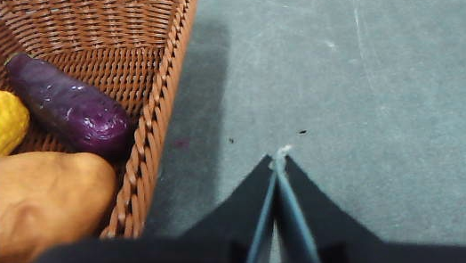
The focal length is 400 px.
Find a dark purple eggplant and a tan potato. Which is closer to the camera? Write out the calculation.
Dark purple eggplant: pixel (71, 108), depth ≈ 24.4 cm
Tan potato: pixel (39, 203), depth ≈ 17.9 cm
Compare the depths: 17.9 < 24.4
Closer to the camera: tan potato
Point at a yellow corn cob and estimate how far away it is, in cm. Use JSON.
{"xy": [4, 123], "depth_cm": 24.8}
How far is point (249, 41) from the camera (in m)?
0.40
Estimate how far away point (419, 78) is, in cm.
33.8
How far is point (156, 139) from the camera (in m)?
0.21
